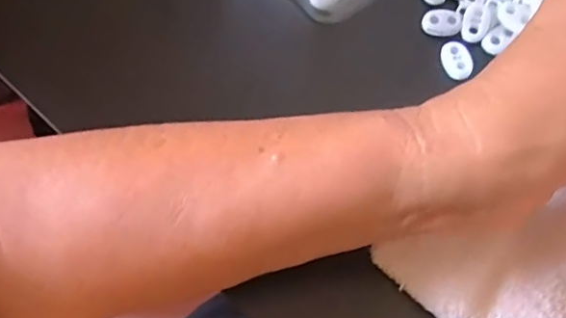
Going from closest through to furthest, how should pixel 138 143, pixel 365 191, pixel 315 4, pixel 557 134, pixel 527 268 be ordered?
pixel 557 134 → pixel 365 191 → pixel 138 143 → pixel 527 268 → pixel 315 4

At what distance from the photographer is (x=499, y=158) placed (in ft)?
0.602

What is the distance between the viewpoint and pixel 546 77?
18.2cm

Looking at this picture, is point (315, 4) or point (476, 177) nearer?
point (476, 177)

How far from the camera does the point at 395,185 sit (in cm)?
19.7

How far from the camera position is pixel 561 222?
251 mm

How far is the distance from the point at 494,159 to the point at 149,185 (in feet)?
0.417

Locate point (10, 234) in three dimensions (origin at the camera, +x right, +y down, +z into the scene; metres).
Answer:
(-0.106, 0.030, 0.212)

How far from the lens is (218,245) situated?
0.208m

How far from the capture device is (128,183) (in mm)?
211

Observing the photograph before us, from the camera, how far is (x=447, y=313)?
9.41 inches

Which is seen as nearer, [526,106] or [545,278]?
[526,106]

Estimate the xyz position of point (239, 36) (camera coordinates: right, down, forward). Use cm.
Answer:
(-2.8, -8.0, 36.0)

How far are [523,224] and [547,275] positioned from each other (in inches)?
1.00

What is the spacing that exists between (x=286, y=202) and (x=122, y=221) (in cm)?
6.4

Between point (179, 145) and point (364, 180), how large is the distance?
75 millimetres

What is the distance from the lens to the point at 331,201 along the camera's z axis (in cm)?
20.0

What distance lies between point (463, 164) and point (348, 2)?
16.8 cm

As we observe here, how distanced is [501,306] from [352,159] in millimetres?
106

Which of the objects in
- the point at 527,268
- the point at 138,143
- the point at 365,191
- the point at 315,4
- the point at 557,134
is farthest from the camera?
the point at 315,4

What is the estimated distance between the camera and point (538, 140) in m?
0.179

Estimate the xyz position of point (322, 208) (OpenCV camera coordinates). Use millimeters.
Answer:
(15, 19, 201)

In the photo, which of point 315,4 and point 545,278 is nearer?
point 545,278
